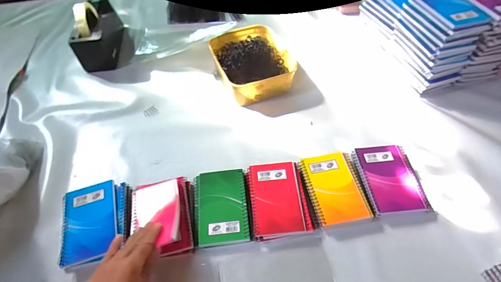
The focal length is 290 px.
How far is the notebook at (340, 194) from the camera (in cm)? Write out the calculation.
Edge pixels: (323, 154), (347, 222)
Physical size ≈ 12.5 cm
Apparent size = √((347 − 323)² + (222 − 154)²) = 72 px
Depth = focal length × physical size / apparent size = 290 × 12.5 / 72 = 50.3 cm
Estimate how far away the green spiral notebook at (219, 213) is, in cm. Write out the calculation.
Edge pixels: (223, 170), (223, 245)
Physical size ≈ 12.9 cm
Apparent size = 245 − 170 = 75 px
Depth = focal length × physical size / apparent size = 290 × 12.9 / 75 = 49.9 cm
